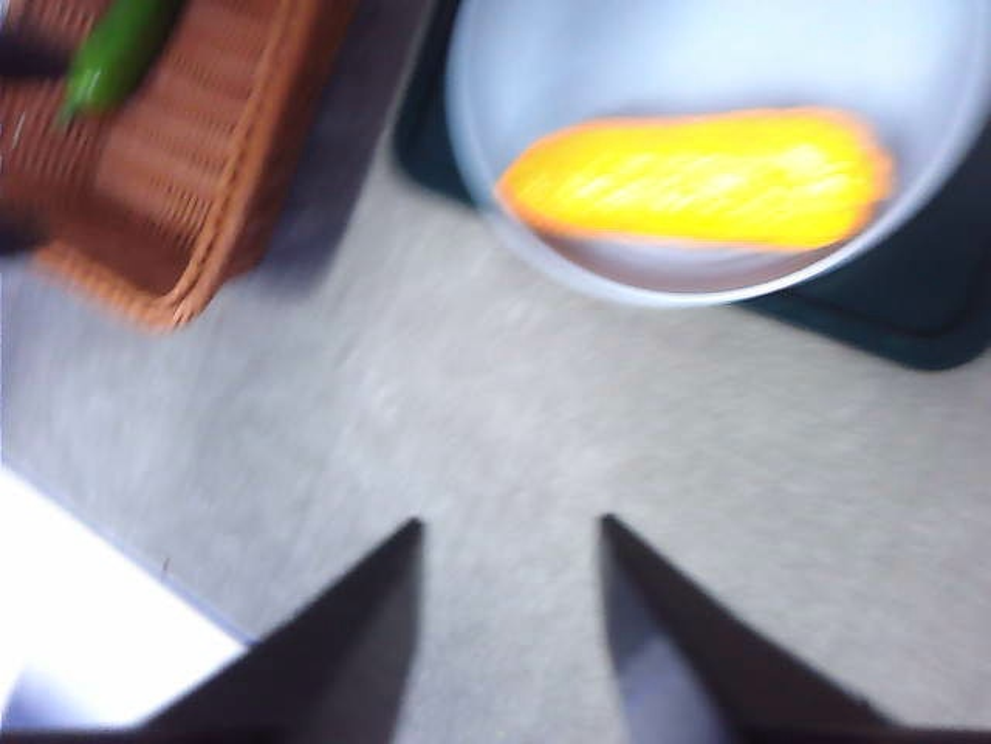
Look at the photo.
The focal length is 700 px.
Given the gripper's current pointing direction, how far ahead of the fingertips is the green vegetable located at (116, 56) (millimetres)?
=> The green vegetable located at (116, 56): 304 mm.
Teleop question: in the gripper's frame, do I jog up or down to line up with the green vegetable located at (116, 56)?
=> It's up in the gripper's frame.
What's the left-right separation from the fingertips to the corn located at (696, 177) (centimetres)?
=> Maybe 6.5 cm to the right.
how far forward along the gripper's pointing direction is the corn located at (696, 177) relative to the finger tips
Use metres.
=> Roughly 0.146 m.
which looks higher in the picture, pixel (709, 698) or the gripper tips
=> In the picture, the gripper tips appear higher than pixel (709, 698).
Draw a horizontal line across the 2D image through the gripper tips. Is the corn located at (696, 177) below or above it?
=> The corn located at (696, 177) appears above the gripper tips in the 2D image.
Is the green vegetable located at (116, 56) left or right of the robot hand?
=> Looks like left.
